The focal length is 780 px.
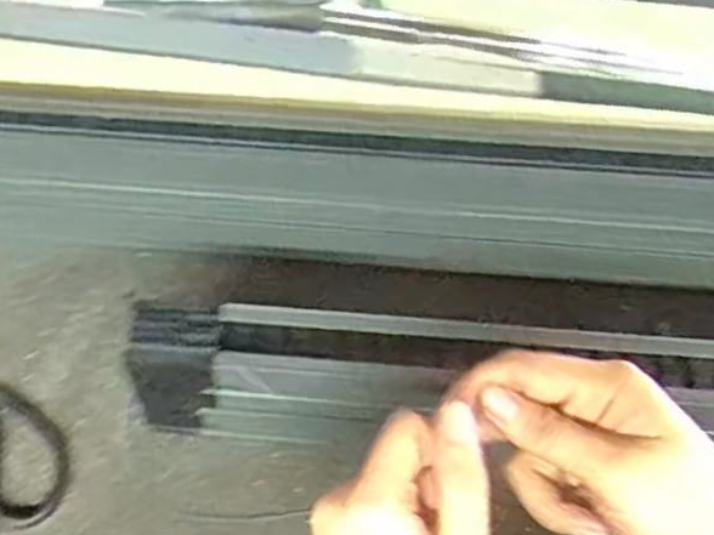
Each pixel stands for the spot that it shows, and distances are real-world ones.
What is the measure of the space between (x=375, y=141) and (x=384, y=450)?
221 millimetres

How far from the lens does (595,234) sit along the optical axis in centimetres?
50.9

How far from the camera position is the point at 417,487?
0.29 meters

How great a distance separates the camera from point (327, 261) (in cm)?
53.5

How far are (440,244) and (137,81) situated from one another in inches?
10.26

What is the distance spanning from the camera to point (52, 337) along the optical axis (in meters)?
0.48

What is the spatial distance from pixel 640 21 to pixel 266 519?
469 mm

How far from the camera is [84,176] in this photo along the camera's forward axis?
48.4cm

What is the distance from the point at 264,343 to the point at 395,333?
0.07m

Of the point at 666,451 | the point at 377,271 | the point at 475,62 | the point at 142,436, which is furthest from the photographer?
the point at 475,62

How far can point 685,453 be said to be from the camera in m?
0.30

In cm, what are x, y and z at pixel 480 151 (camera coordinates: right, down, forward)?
(6.9, -6.7, 48.0)

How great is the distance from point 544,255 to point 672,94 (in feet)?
0.64

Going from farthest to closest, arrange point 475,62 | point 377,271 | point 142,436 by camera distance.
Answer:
point 475,62 > point 377,271 > point 142,436

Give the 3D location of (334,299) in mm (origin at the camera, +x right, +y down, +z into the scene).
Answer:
(-17, 23, 545)

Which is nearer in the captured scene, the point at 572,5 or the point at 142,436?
the point at 142,436

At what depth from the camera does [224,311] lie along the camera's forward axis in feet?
1.28

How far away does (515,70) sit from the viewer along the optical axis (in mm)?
620

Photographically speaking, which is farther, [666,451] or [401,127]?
[401,127]

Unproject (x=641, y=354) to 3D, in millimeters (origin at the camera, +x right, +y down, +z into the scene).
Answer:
(138, 45, 410)

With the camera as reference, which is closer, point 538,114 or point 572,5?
point 538,114

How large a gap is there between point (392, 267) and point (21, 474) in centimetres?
27.5

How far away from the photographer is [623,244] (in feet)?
1.70
